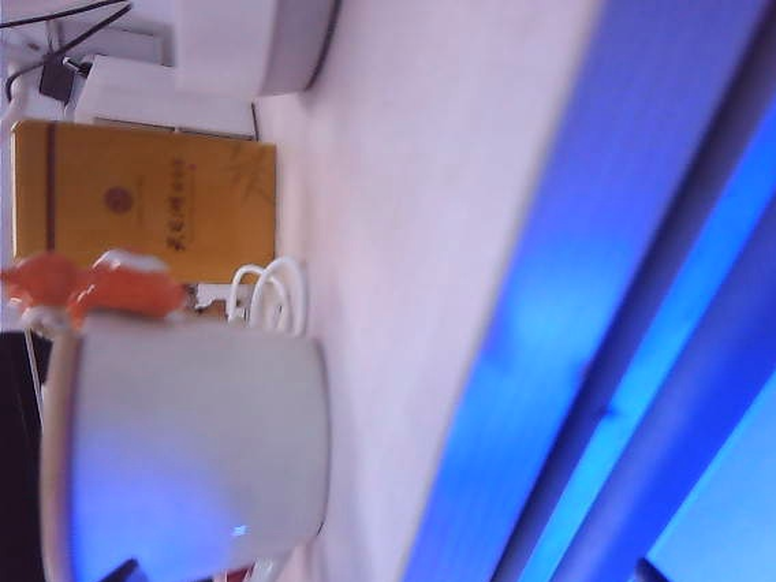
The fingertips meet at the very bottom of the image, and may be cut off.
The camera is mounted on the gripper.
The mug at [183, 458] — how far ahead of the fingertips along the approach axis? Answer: Something like 7.4 cm.
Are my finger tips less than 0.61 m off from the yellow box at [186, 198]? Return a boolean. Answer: true
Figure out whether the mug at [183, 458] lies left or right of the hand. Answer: Left for the mug at [183, 458].
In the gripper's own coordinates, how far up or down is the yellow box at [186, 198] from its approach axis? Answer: You'd move 4.1 cm down.
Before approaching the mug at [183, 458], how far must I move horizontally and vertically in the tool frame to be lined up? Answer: It's 7.0 cm left and 4.8 cm down.
